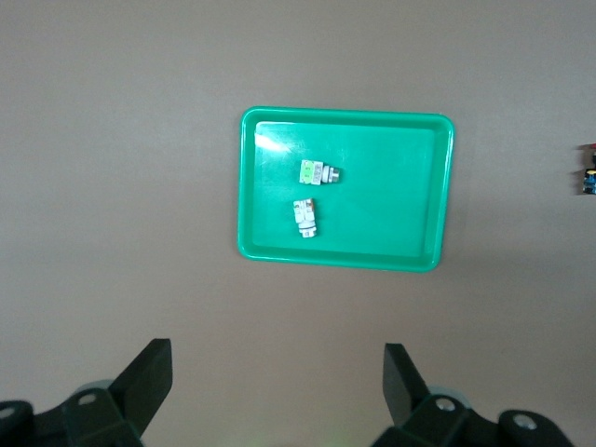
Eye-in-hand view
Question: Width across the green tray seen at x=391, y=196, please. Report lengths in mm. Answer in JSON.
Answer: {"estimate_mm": 340}

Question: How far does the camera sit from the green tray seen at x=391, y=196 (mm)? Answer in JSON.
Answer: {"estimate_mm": 604}

